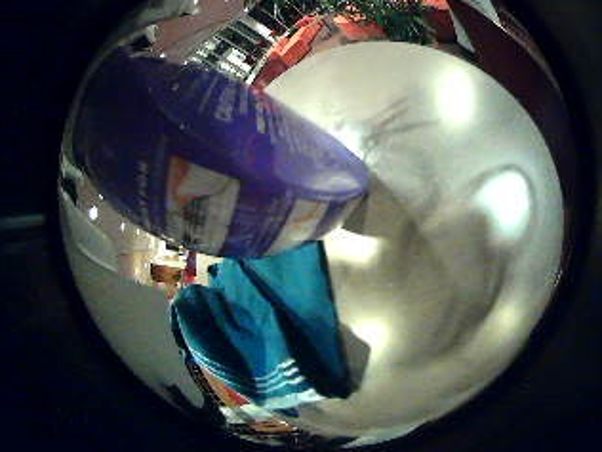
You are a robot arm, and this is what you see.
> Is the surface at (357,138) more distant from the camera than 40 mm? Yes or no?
Yes.
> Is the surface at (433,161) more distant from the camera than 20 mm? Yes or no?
Yes.
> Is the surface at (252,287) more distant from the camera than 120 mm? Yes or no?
Yes.
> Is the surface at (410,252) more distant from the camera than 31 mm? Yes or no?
Yes.
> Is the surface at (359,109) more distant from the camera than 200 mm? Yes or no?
No.
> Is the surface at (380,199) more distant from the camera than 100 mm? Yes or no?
No.
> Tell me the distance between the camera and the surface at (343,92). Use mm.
The camera is 100 mm from the surface at (343,92).
